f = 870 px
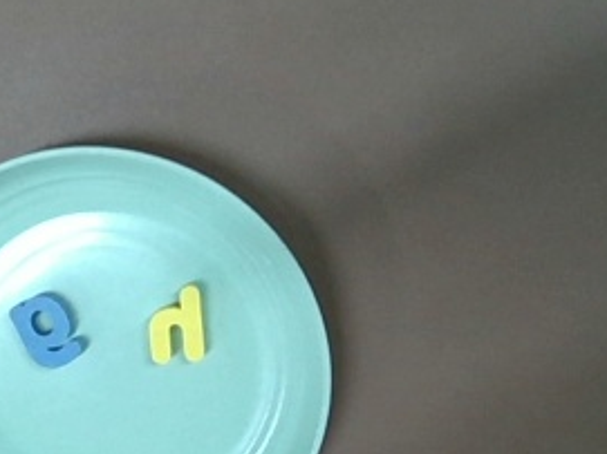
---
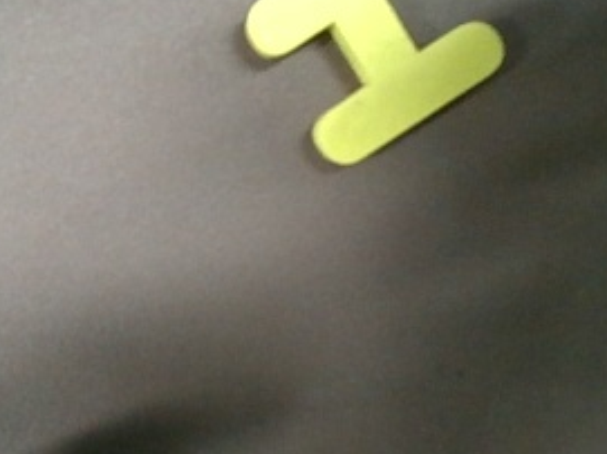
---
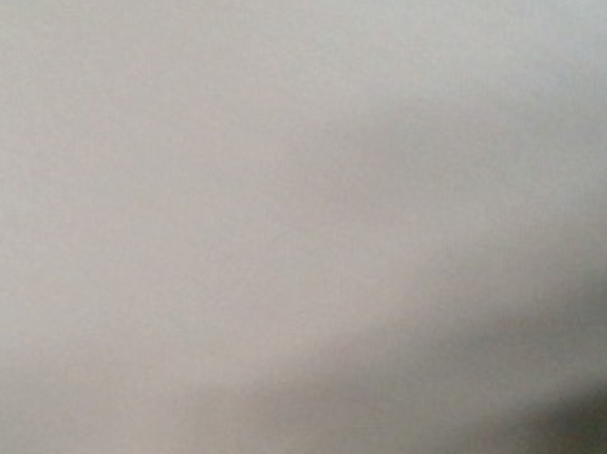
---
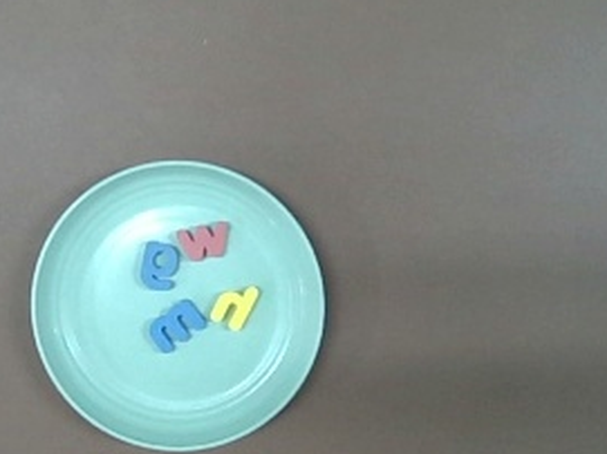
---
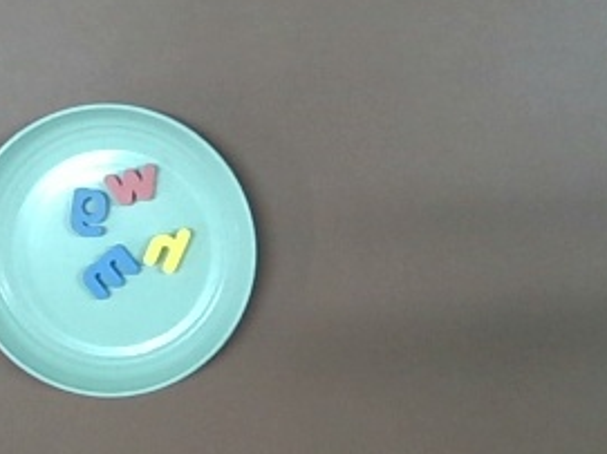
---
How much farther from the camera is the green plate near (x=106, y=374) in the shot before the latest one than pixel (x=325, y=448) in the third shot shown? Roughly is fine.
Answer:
35 centimetres
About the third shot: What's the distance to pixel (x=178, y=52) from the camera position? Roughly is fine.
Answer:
about 24 centimetres
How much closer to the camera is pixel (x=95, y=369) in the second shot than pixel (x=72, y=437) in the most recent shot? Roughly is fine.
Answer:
46 centimetres
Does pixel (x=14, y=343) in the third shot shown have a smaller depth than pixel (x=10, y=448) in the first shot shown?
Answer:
yes
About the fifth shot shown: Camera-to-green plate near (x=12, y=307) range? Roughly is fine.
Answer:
about 58 centimetres
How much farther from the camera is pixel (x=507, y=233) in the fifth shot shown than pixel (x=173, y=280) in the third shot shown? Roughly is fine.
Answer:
39 centimetres
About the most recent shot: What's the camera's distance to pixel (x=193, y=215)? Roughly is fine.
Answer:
about 60 centimetres
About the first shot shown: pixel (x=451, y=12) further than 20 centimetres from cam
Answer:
yes
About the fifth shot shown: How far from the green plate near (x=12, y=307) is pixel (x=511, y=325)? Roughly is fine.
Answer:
about 35 centimetres
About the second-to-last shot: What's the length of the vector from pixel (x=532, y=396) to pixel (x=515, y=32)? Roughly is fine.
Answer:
about 26 centimetres
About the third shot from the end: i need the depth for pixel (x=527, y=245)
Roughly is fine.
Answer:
about 25 centimetres
